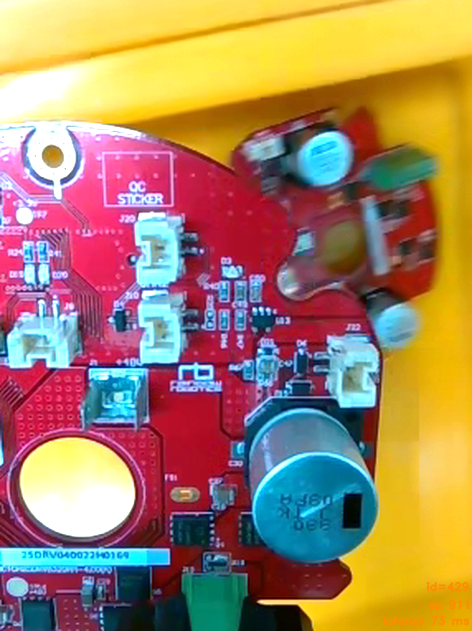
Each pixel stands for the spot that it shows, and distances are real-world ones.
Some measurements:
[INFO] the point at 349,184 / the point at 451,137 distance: 41 millimeters
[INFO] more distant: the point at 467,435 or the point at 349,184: The point at 467,435
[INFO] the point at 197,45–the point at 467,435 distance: 198 millimeters
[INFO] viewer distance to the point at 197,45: 140 millimeters
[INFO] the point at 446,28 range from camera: 147 millimeters
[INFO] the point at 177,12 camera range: 136 millimeters
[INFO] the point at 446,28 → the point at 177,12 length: 61 millimeters
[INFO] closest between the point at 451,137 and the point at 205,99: The point at 205,99
